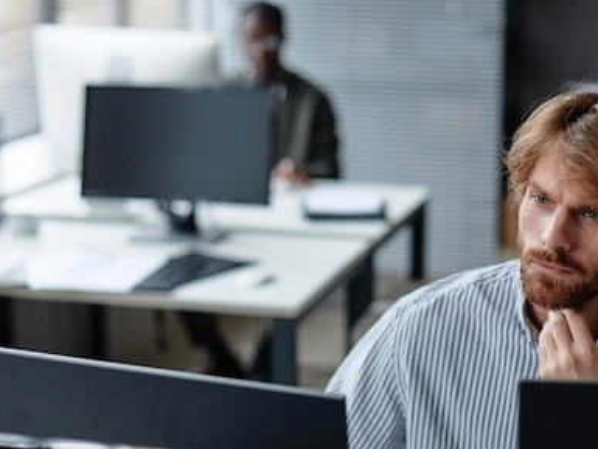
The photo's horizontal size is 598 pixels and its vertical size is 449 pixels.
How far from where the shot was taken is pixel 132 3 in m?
6.02

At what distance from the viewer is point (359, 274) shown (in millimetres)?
4125

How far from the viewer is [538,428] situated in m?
1.22

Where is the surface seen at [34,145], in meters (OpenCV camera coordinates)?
(-0.98, -0.29, 5.11)

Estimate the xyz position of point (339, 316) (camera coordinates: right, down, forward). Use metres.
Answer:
(0.17, 0.38, 5.63)

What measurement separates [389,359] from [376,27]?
166 inches

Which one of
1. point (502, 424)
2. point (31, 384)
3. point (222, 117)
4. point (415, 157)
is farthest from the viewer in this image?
point (415, 157)

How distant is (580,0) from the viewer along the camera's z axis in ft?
21.1

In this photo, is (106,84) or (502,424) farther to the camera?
(106,84)

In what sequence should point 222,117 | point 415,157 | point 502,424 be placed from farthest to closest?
1. point 415,157
2. point 222,117
3. point 502,424

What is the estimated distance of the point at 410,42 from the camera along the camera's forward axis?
601 centimetres

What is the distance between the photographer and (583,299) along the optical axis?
6.19 feet

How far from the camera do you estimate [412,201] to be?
433 cm

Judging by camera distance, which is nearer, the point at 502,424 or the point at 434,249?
the point at 502,424

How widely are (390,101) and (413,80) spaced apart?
14cm

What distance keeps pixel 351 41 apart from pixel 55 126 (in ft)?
6.84

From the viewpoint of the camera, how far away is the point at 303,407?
1.32m

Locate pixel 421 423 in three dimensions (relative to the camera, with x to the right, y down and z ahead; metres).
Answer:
(0.17, 0.28, 1.92)

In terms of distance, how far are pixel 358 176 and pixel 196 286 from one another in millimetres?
2811

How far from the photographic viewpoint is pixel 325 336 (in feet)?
17.7

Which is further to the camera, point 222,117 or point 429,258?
point 429,258

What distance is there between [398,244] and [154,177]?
248 cm

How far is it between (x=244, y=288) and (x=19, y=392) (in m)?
2.03
